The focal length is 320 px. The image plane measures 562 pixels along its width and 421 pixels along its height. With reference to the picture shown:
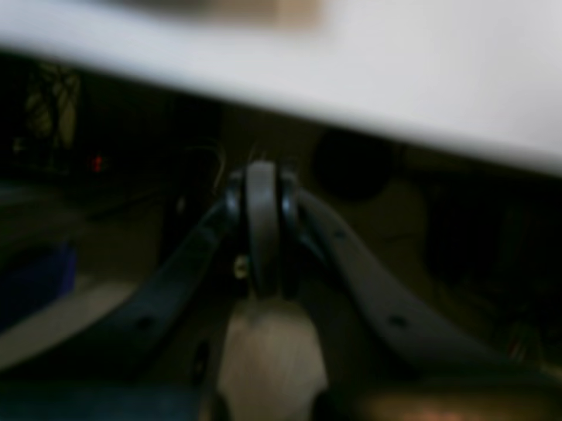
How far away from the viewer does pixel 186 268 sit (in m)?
0.072

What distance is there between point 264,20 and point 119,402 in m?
0.137

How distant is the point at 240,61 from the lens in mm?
134

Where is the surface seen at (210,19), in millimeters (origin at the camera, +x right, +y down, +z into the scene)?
(-29, -77, 129)

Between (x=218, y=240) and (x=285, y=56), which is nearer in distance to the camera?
(x=218, y=240)

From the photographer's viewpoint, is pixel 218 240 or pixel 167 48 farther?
pixel 167 48

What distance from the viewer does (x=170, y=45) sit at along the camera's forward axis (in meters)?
0.132

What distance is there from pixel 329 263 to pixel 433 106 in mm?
101

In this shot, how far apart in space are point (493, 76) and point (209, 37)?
121mm

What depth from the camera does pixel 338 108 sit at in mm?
140

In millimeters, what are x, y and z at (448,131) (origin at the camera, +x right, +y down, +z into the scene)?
(73, -34, 141)

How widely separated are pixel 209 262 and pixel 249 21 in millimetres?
104

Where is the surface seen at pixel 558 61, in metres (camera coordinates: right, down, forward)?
(0.119, -0.064, 0.138)

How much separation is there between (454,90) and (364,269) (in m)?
0.108

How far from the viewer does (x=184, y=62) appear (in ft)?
0.437

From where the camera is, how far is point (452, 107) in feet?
0.459

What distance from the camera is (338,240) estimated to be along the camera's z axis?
0.082 meters

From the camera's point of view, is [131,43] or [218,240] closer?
[218,240]

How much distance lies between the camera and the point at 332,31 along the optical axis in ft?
0.438

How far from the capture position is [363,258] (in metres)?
0.076
